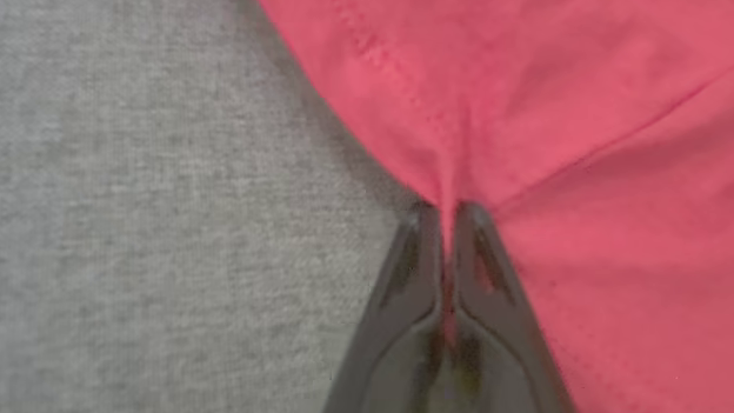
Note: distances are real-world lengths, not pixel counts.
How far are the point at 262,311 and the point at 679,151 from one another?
0.080 meters

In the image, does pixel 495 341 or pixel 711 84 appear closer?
pixel 495 341

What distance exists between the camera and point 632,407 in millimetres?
89

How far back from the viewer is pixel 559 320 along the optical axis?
0.094 m

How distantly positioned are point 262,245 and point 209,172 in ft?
0.051

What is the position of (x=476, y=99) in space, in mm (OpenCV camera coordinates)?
(21, -20, 106)

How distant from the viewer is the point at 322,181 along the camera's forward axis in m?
0.102

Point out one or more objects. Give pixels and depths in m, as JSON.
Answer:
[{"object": "red cloth", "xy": [633, 73], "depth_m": 0.106}]

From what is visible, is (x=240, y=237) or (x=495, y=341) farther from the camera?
(x=240, y=237)

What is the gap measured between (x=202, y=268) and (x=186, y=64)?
0.039 m

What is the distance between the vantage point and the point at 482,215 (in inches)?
3.70

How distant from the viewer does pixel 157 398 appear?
0.085m

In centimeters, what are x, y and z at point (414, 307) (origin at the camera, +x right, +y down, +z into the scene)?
(0.7, 1.4, 7.9)

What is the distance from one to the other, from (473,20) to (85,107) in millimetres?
70

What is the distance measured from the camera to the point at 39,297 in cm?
8.9

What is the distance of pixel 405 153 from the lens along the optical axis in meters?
0.101

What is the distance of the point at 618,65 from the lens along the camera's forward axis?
0.349 ft
